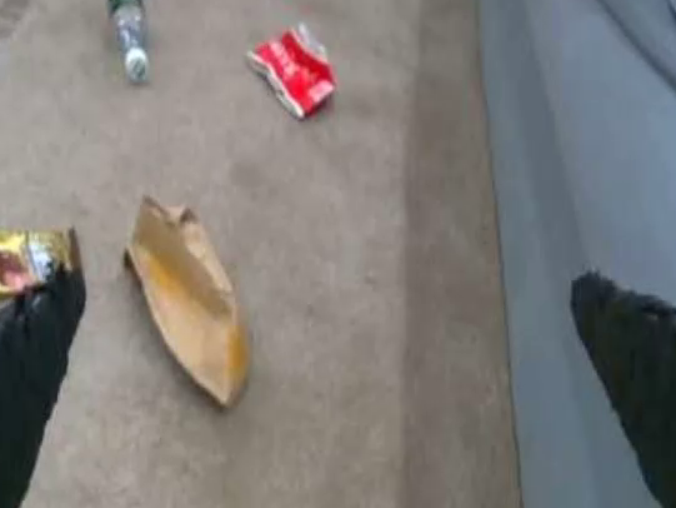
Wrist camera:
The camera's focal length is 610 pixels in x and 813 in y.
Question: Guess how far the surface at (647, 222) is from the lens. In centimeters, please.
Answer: 36.4cm.

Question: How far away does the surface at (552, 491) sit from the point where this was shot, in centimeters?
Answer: 47.0cm.

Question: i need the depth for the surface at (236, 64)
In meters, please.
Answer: 0.977m.

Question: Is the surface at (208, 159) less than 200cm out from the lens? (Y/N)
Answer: Y.

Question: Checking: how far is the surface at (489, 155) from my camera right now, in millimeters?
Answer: 949mm.

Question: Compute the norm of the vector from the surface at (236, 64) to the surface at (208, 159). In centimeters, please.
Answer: 23.2cm.

